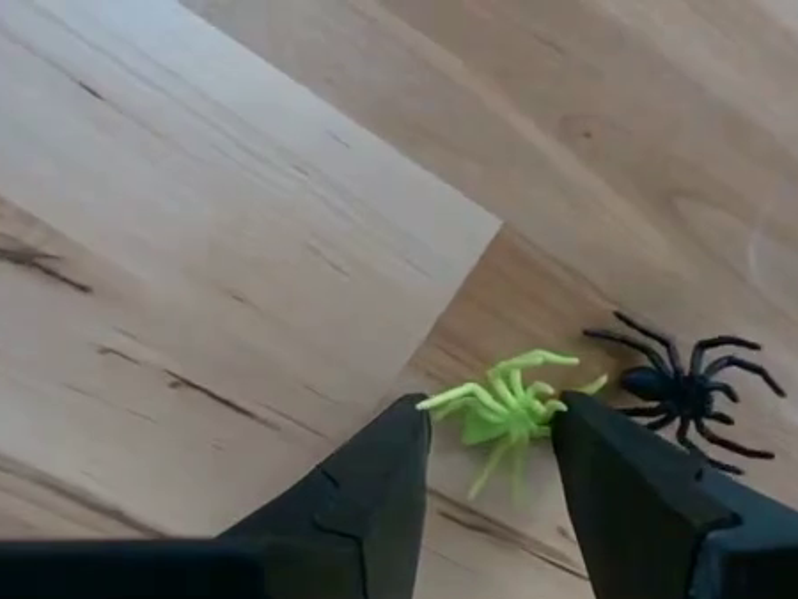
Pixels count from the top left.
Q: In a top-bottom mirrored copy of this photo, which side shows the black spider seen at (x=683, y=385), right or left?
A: right
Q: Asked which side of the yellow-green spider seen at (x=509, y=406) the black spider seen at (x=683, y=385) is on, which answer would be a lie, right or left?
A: left
